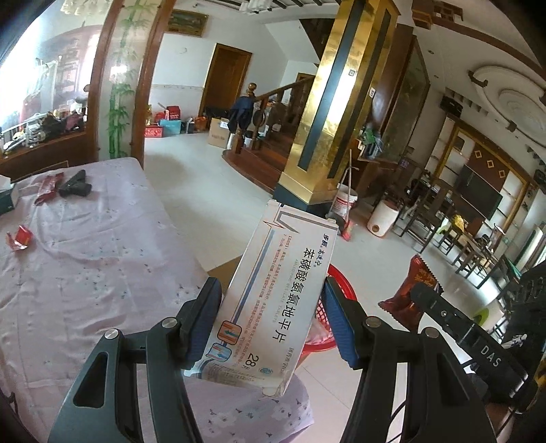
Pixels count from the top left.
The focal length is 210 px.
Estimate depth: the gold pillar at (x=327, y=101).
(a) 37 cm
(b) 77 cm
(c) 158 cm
c
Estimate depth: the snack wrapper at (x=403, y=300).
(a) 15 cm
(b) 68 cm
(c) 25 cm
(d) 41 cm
a
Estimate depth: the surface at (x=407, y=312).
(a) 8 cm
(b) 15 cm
b
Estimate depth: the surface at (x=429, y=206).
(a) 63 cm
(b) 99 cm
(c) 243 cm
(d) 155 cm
c
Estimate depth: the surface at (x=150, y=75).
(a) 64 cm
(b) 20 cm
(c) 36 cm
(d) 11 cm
a
